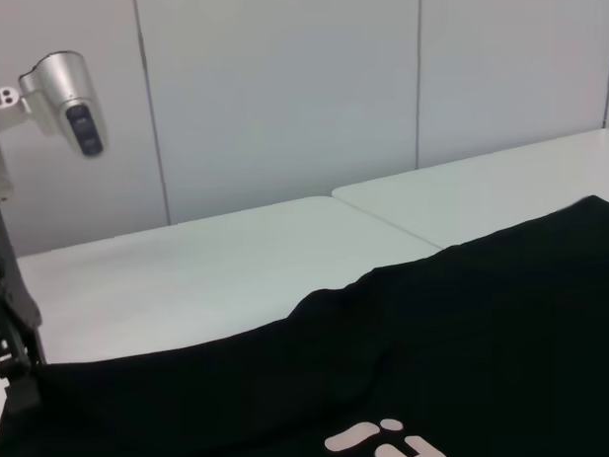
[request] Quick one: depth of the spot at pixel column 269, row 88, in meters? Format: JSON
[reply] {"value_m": 0.810}
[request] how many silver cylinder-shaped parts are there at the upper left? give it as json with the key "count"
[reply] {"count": 1}
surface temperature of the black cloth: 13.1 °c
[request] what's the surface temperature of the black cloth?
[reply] 13.1 °c
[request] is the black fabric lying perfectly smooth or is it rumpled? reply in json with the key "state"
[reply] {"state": "rumpled"}
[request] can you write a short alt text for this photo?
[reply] a dark cloth with a pale print draped over a white surface in front of a panelled wall.
